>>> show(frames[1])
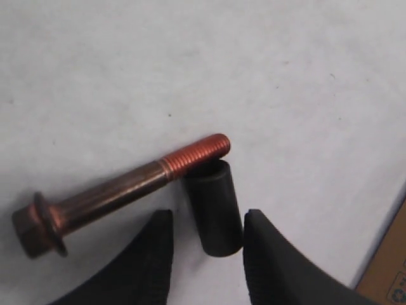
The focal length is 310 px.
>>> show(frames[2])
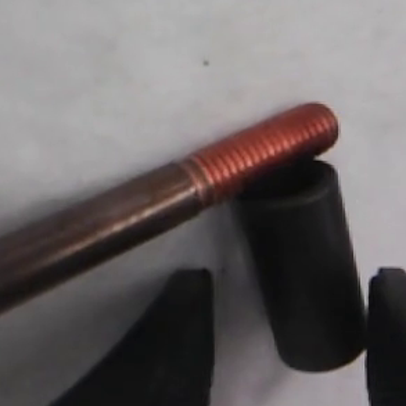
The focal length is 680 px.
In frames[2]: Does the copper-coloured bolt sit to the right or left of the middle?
left

